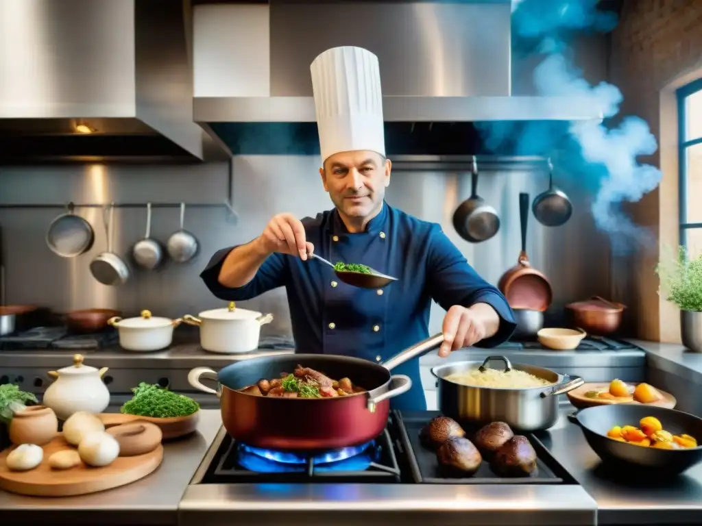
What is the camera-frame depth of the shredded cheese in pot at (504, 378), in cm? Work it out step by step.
Edge pixels: (445, 378), (548, 380)
Physical size across the view ≈ 26.6 cm
Size in the image = √((548 - 445)² + (380 - 378)²) = 103 px
Focal length ≈ 530 px
Distance = focal length · physical size / size in the image = 530 · 26.6 / 103 = 136.9 cm
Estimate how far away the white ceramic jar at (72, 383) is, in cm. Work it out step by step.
Edge pixels: (42, 396), (110, 396)
Physical size across the view ≈ 17.1 cm
Size in the image = 110 - 42 = 68 px
Distance = focal length · physical size / size in the image = 530 · 17.1 / 68 = 133.3 cm
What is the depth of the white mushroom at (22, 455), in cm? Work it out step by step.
Edge pixels: (6, 458), (43, 458)
Physical size across the view ≈ 7.1 cm
Size in the image = 43 - 6 = 37 px
Distance = focal length · physical size / size in the image = 530 · 7.1 / 37 = 101.7 cm
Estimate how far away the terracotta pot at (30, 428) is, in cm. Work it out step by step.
Edge pixels: (8, 426), (57, 426)
Physical size across the view ≈ 10.5 cm
Size in the image = 57 - 8 = 49 px
Distance = focal length · physical size / size in the image = 530 · 10.5 / 49 = 113.6 cm
